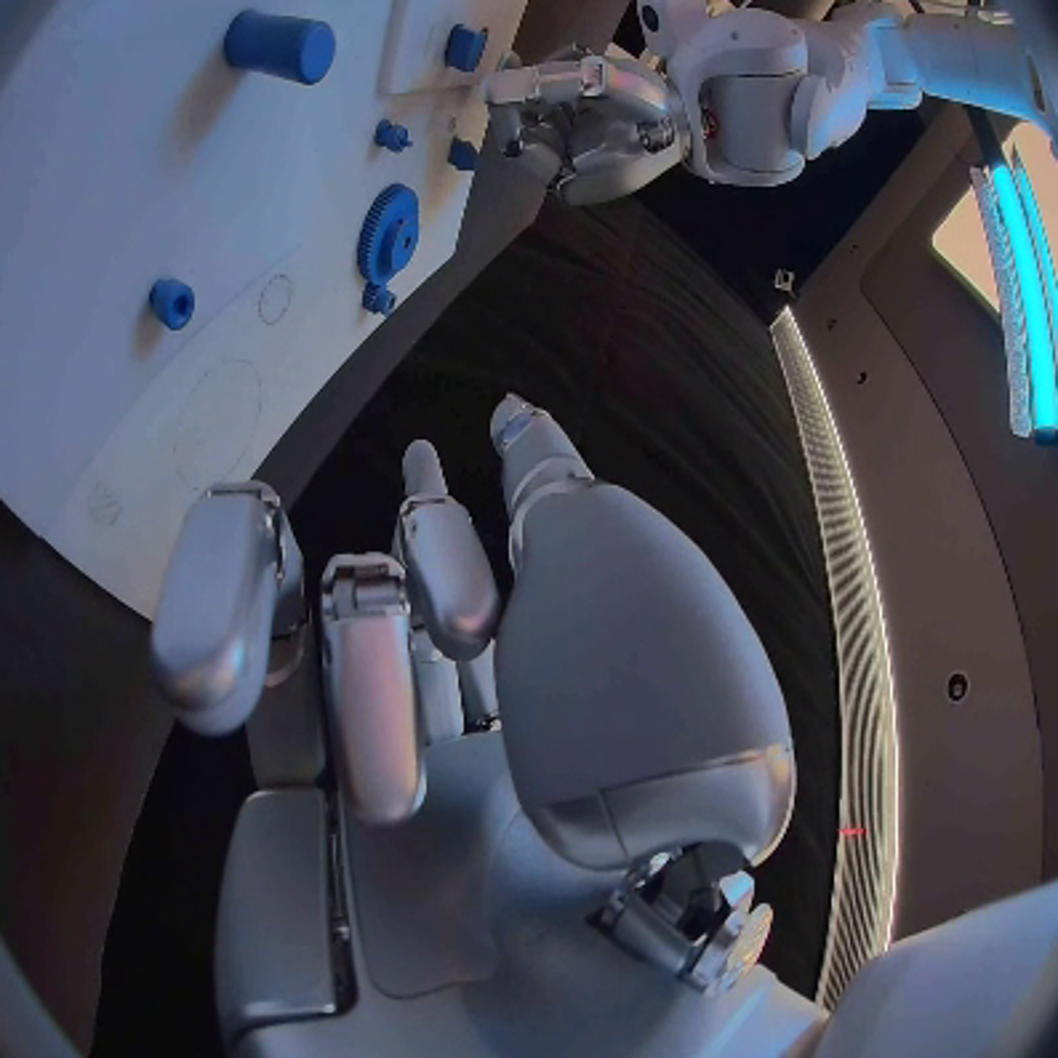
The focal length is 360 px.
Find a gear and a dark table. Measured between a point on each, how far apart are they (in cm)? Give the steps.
Gear: at (387, 230), depth: about 19.9 cm
Dark table: at (531, 334), depth: about 100.5 cm
Offset in the image plane: about 30.9 cm
Depth offset = 100.5 - 19.9 = 80.6 cm
Straight-line distance = sqrt(offset in the image plane^2 + depth offset^2) = sqrt(30.9^2 + 80.6^2) = 86.3 cm
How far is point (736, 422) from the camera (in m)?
1.314
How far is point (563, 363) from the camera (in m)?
1.004
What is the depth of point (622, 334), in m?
1.206
